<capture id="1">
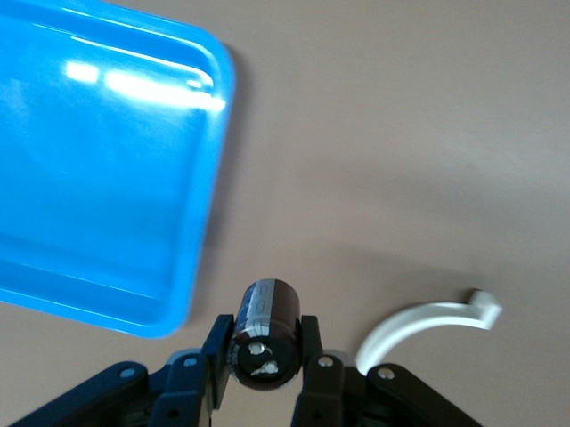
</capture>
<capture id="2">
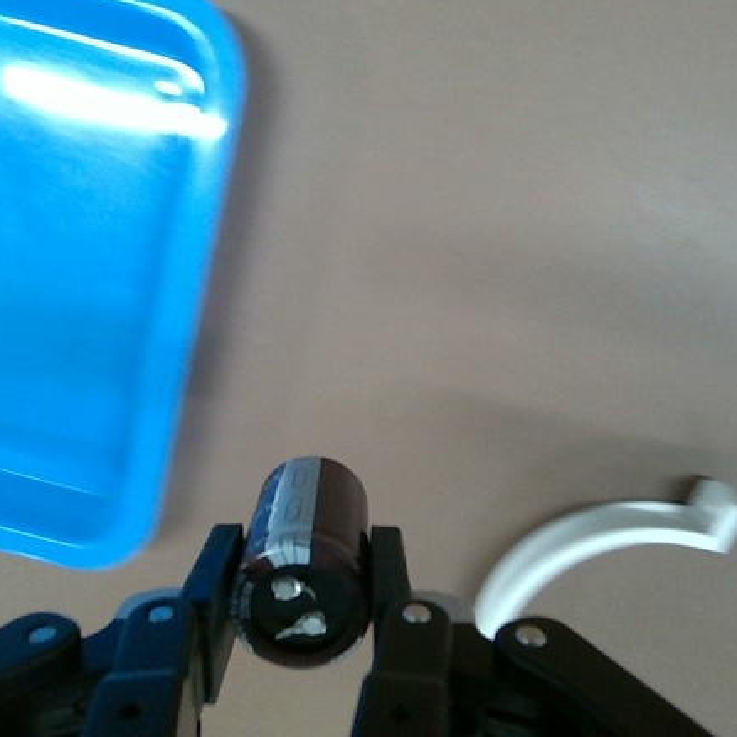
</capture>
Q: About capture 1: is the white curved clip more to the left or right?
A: right
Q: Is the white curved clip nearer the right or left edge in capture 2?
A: right
